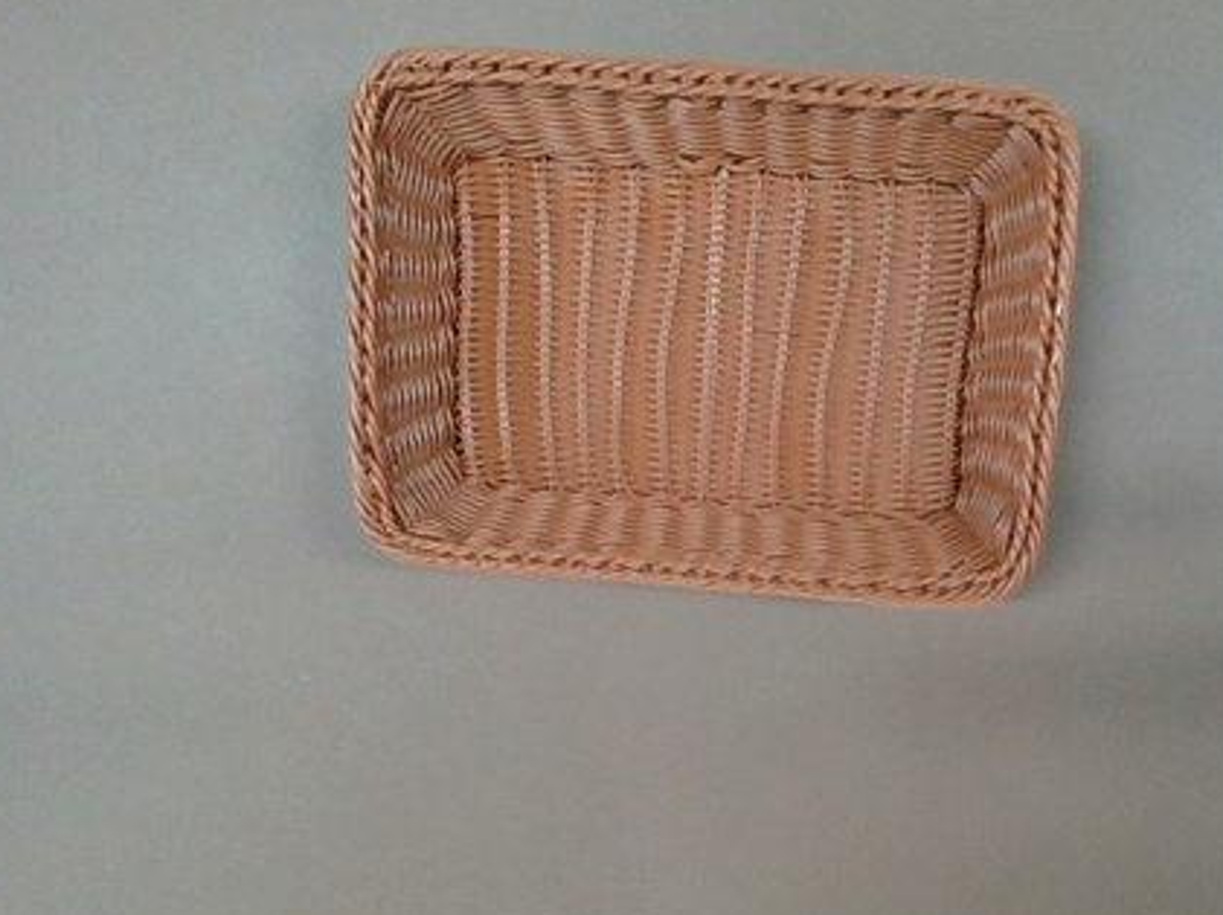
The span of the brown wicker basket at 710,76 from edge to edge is 24.6 centimeters.
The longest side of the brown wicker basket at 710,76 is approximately 34.8 centimeters.
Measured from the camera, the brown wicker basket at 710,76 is 52.0 centimeters away.
